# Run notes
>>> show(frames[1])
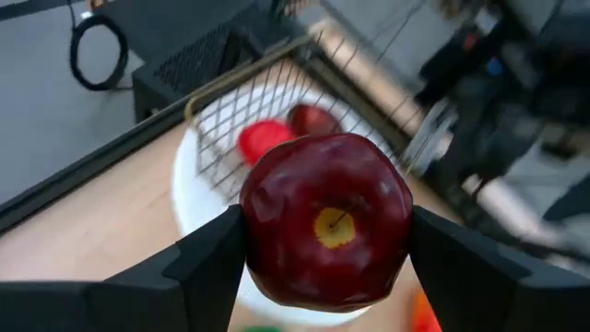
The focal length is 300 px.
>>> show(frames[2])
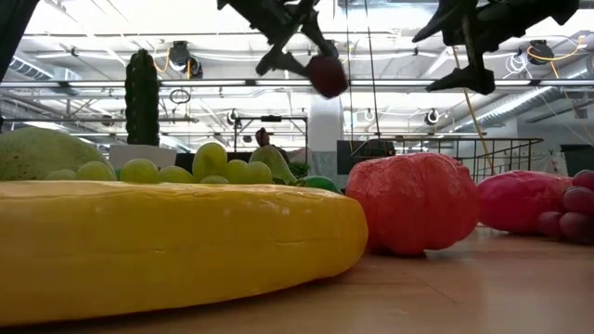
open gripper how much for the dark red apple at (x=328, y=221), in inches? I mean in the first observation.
2.0
